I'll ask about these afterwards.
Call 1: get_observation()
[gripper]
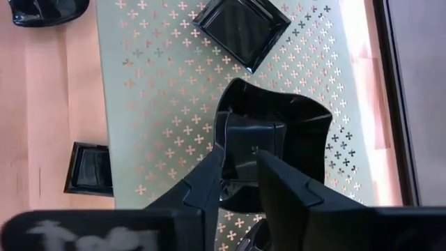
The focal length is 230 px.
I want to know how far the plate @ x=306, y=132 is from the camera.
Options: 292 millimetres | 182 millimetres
182 millimetres

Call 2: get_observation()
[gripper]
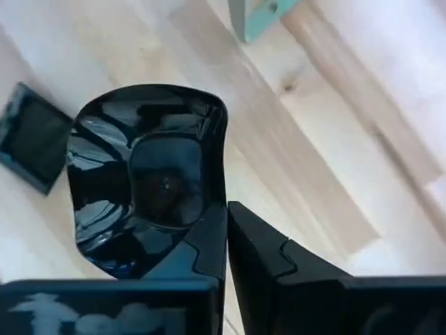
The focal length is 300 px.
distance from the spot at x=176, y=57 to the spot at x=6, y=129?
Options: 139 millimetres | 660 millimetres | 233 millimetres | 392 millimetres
139 millimetres

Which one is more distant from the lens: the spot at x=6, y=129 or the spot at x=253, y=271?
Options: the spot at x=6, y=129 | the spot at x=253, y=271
the spot at x=6, y=129

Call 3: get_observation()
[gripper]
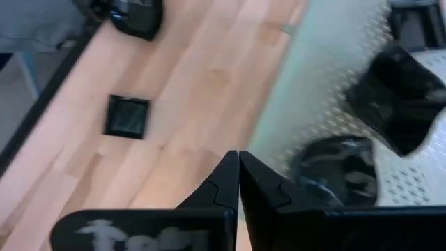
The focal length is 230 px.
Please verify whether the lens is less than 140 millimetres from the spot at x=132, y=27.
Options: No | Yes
No

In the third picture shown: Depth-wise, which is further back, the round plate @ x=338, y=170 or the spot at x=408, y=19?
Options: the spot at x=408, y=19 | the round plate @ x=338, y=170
the spot at x=408, y=19

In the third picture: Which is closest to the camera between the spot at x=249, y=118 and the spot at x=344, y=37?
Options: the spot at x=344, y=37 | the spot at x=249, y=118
the spot at x=344, y=37

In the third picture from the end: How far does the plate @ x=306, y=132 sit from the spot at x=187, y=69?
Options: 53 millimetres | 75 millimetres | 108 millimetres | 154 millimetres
108 millimetres

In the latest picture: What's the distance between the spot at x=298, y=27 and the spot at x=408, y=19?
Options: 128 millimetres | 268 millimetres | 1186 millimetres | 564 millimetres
128 millimetres

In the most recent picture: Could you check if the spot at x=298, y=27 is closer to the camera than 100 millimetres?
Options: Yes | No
No

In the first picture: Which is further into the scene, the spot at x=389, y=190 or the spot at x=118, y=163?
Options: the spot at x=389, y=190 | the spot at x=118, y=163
the spot at x=389, y=190

